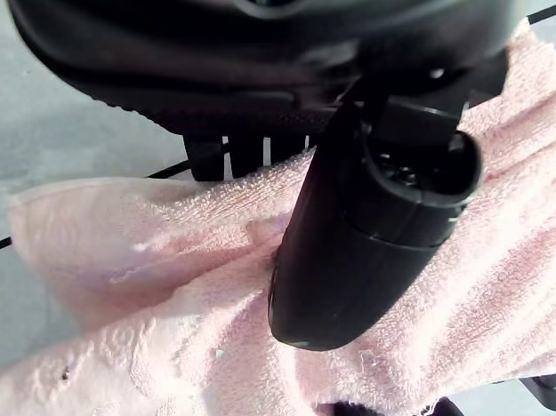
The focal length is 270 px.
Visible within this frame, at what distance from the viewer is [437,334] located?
9.9 centimetres

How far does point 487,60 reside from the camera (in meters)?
0.048

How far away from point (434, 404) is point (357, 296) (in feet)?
0.318

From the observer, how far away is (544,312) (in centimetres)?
10.2

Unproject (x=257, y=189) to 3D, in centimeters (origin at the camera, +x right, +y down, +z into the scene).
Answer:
(-0.8, -0.6, 9.8)

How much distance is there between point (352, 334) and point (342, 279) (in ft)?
0.087

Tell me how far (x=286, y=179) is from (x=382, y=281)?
5.0 cm

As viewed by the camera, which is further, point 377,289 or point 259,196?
point 259,196

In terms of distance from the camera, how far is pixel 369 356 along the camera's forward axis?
99mm

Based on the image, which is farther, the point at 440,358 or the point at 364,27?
the point at 440,358

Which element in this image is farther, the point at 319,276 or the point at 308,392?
the point at 308,392

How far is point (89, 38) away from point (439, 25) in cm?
5.5

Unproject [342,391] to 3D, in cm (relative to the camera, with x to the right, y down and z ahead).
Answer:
(2.6, 7.4, 10.4)

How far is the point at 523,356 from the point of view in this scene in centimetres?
10.7

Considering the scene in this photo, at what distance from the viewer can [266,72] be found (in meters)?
0.051

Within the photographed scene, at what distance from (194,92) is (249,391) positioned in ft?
0.360

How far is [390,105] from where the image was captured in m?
0.049

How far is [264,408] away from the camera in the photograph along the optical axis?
0.105m

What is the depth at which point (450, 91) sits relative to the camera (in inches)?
1.93

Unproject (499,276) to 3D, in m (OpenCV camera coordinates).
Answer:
(0.084, 0.026, 0.098)
